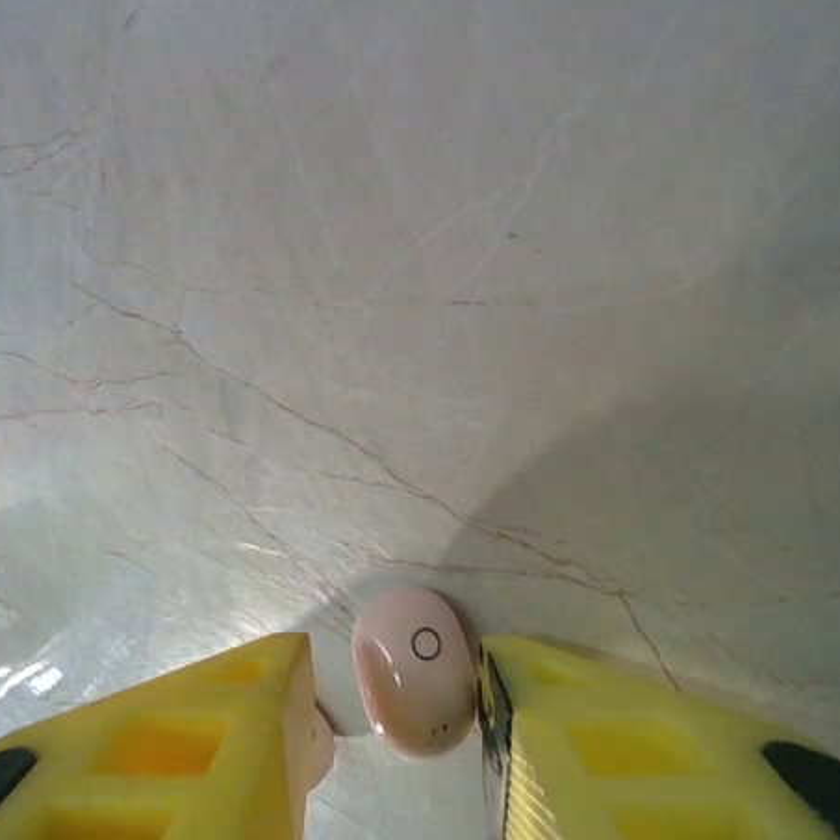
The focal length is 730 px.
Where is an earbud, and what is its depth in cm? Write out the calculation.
Pixel: (418, 668)
Edges: (396, 588), (437, 753)
Span in the image = sqrt((437 - 396)^2 + (753 - 588)^2) = 170 px
True span ≈ 2.2 cm
Distance from the camera = focal length * true span / span in the image = 730 * 2.2 / 170 = 9.4 cm
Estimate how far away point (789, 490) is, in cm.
6.9
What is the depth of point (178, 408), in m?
0.125
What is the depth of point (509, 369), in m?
0.083
